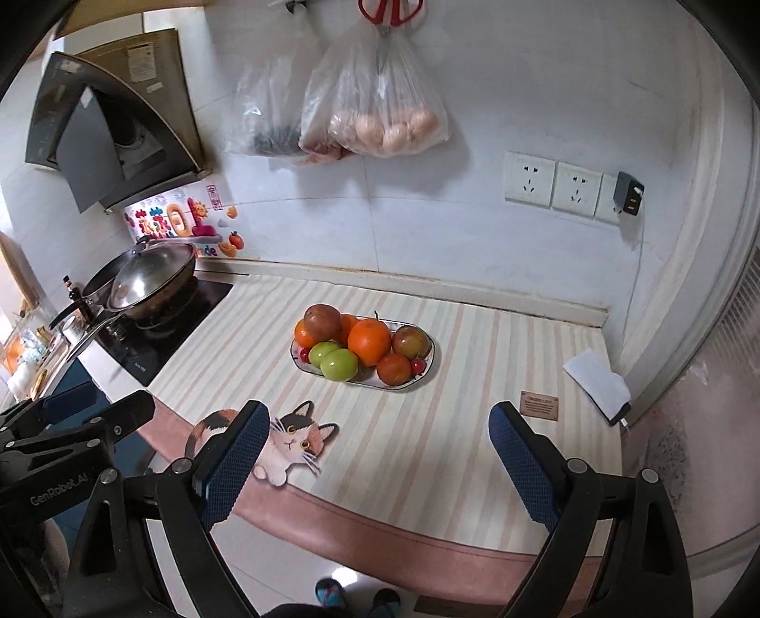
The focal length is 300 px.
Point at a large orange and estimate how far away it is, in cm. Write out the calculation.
Location: (370, 335)
Opposite edges: (355, 325), (385, 355)
Size in the image = sqrt((385 - 355)^2 + (355 - 325)^2) = 42 px
Real size: about 7.4 cm
Distance = focal length * real size / size in the image = 300 * 7.4 / 42 = 52.9 cm
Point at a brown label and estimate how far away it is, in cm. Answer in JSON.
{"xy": [539, 406], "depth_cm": 44.3}
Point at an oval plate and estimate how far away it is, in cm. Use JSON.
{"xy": [365, 378], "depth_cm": 52.1}
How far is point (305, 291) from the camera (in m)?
0.75
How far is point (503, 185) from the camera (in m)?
0.45
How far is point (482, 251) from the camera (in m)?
0.56
